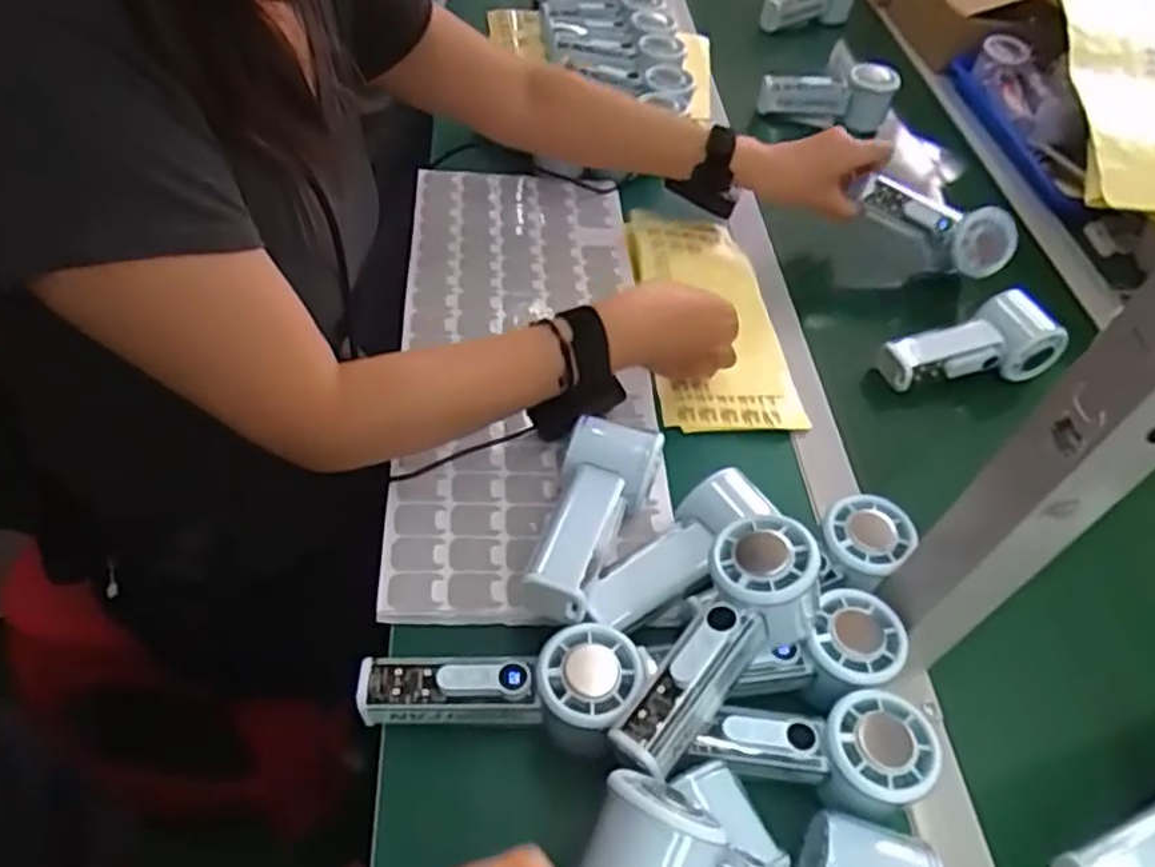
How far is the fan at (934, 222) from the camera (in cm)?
74.6
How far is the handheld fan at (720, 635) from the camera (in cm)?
43.0
